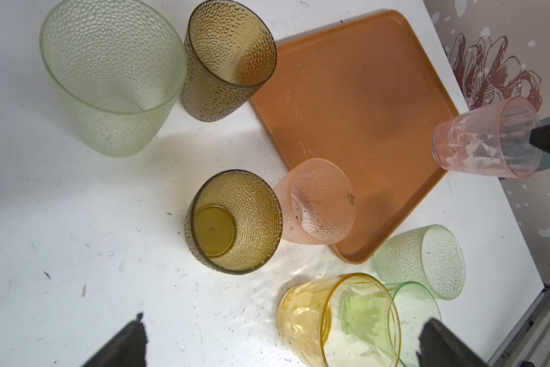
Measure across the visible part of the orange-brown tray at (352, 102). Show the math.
True size ≈ 27.6 cm
Edges: (313, 34), (412, 209)
Apparent size = √((412 - 313)² + (209 - 34)²) = 201 px
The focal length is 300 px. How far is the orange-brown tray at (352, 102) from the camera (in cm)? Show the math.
Distance = focal length · true size / apparent size = 300 · 27.6 / 201 = 41.2 cm
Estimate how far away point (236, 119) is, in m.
0.337
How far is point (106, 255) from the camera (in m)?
0.245
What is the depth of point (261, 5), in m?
0.403
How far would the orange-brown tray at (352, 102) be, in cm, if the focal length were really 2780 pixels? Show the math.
Distance = focal length · true size / apparent size = 2780 · 27.6 / 201 = 381.7 cm
